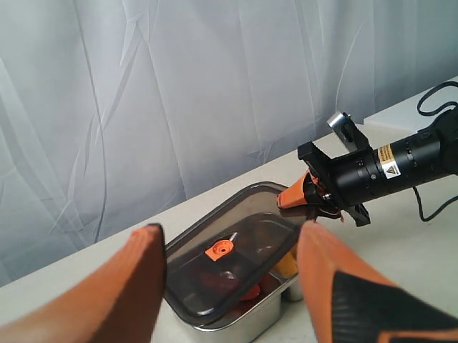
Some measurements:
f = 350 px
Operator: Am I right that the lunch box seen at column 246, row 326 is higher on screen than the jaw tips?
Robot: No.
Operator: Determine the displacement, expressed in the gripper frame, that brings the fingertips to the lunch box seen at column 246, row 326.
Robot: 1.9cm to the right, 25.8cm down and 21.4cm forward to reach the lunch box seen at column 246, row 326.
